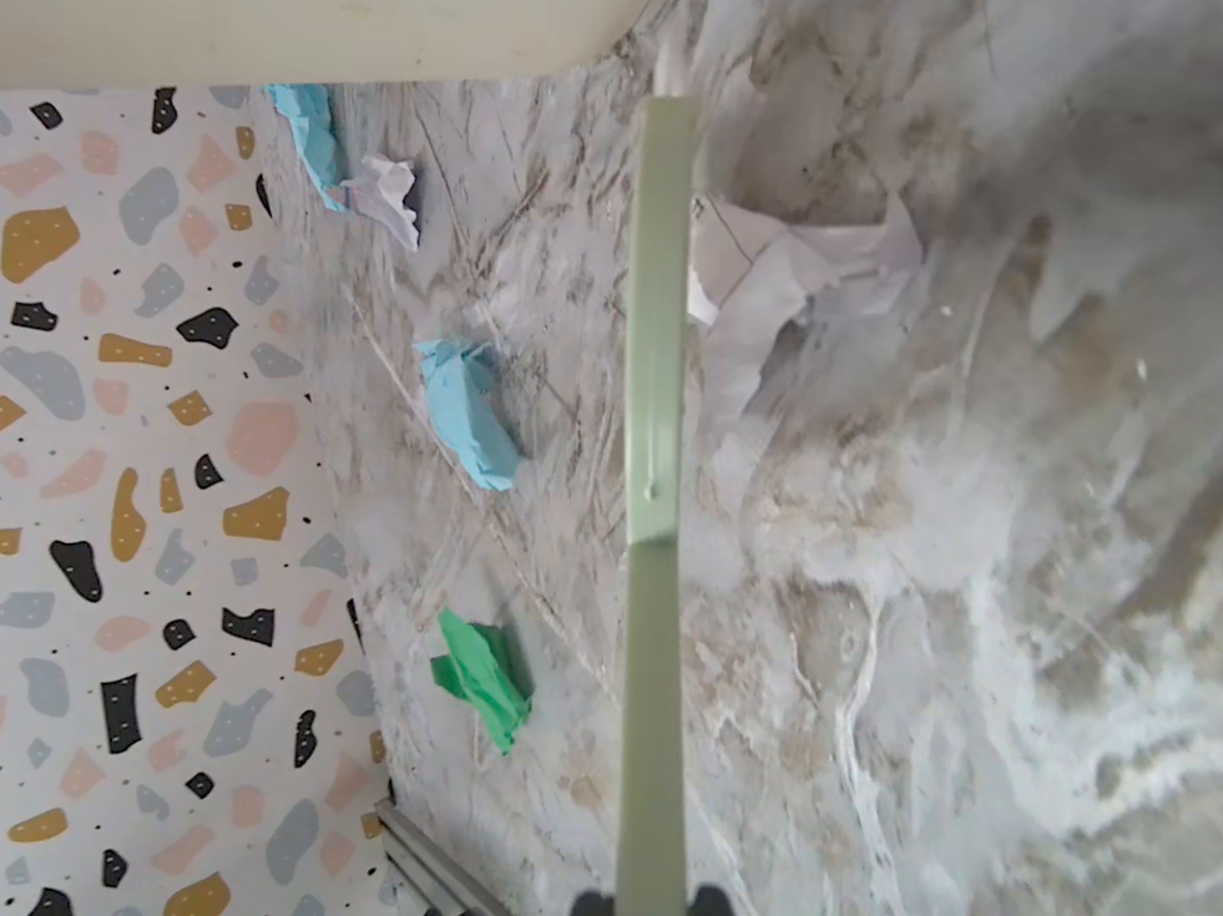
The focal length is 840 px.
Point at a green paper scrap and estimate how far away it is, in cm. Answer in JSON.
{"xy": [473, 672], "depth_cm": 39.8}
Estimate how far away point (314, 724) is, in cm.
71.8
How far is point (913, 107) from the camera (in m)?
0.173
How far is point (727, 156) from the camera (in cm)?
22.2
